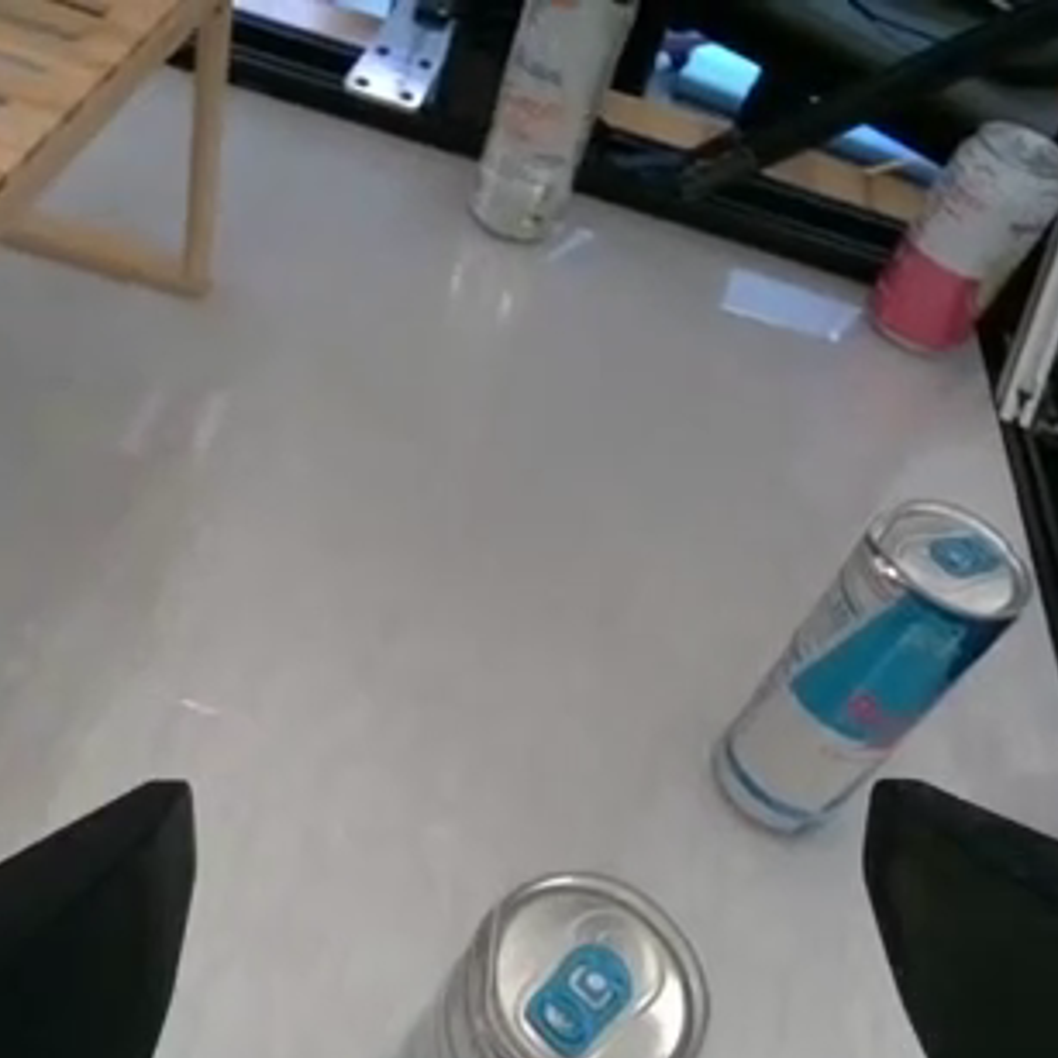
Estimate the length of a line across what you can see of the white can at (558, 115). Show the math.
Actual size ≈ 5.3 cm
Edges: (502, 97), (590, 126)
Size in pixels = √((590 - 502)² + (126 - 97)²) = 93 px
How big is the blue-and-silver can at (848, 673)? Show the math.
Actual size ≈ 13.8 cm
Edges: (731, 801), (986, 525)
Size in pixels = √((986 - 731)² + (801 - 525)²) = 376 px
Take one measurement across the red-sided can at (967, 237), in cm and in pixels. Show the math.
Actual size ≈ 6.0 cm
Edges: (928, 208), (1011, 269)
Size in pixels = √((1011 - 928)² + (269 - 208)²) = 103 px
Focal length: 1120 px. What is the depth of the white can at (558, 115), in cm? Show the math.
Depth = focal length · actual size / size in pixels = 1120 · 5.3 / 93 = 63.8 cm
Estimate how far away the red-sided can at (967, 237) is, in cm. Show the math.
Depth = focal length · actual size / size in pixels = 1120 · 6.0 / 103 = 65.2 cm
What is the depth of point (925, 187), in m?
0.814
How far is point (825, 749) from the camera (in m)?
0.392
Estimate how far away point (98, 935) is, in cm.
8.4
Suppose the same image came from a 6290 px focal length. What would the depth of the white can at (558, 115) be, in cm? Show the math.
Depth = focal length · actual size / size in pixels = 6290 · 5.3 / 93 = 358.5 cm
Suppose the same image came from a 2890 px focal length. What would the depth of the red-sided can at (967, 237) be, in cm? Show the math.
Depth = focal length · actual size / size in pixels = 2890 · 6.0 / 103 = 168.3 cm
